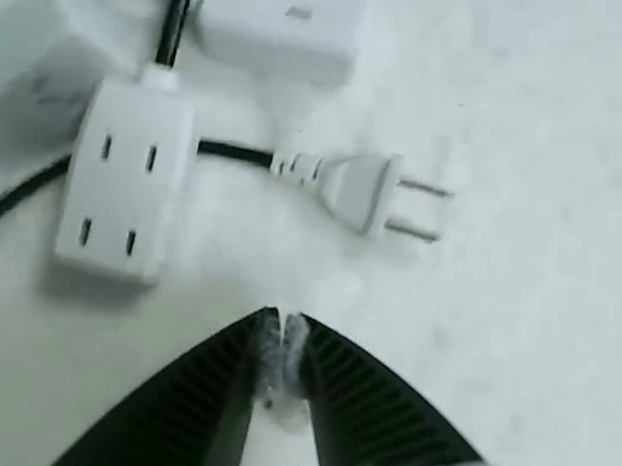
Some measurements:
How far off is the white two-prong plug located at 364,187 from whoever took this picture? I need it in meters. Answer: 0.16 meters
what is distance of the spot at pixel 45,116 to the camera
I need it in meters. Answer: 0.16 meters
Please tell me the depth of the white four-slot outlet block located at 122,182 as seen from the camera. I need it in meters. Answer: 0.15 meters
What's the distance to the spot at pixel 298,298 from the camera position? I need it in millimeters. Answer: 159 millimeters
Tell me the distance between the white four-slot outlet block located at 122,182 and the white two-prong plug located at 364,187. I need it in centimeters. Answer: 7 centimeters
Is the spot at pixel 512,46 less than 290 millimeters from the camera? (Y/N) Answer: Y
